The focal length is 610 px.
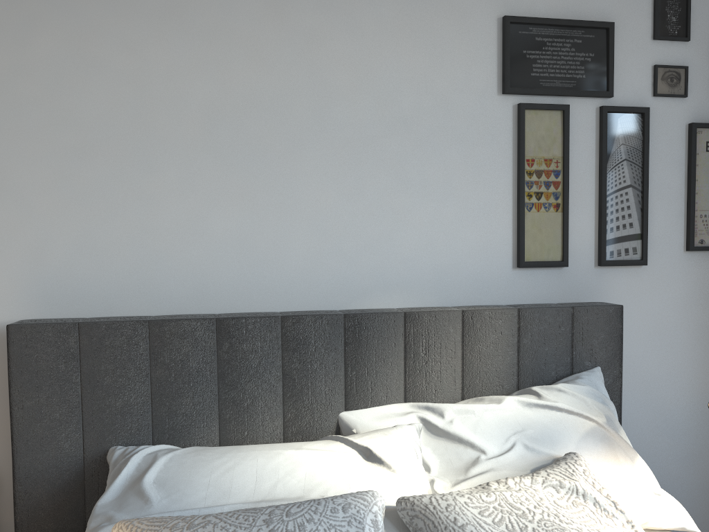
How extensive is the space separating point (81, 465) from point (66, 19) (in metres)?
1.17

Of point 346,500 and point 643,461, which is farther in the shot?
point 643,461

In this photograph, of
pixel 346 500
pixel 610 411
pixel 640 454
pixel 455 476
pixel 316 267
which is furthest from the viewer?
pixel 640 454

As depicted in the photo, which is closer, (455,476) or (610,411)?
(455,476)

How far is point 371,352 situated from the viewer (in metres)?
1.67

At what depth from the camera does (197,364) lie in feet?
5.21

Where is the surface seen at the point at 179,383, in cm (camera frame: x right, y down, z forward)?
(-45, 27, 158)

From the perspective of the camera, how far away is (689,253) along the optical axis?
2025 mm

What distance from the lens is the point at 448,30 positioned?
6.02 ft

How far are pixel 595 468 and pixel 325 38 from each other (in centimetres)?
136

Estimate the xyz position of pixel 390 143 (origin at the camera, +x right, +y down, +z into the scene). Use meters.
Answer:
(0.11, -0.40, 1.82)

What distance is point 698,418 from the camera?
6.76ft

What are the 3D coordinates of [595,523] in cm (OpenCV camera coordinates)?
(48, 49, 123)

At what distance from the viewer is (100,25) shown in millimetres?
1658

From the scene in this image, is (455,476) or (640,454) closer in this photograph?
(455,476)

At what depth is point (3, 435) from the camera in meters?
1.66

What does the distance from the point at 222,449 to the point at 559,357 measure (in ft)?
3.20

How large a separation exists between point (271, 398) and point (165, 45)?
101cm

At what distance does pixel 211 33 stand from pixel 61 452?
1.18 meters

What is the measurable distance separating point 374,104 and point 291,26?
0.32 meters

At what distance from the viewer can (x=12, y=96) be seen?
1627 mm

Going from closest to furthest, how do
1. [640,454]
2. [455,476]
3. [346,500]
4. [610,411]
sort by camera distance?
[346,500] → [455,476] → [610,411] → [640,454]

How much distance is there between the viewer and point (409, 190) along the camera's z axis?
184 centimetres
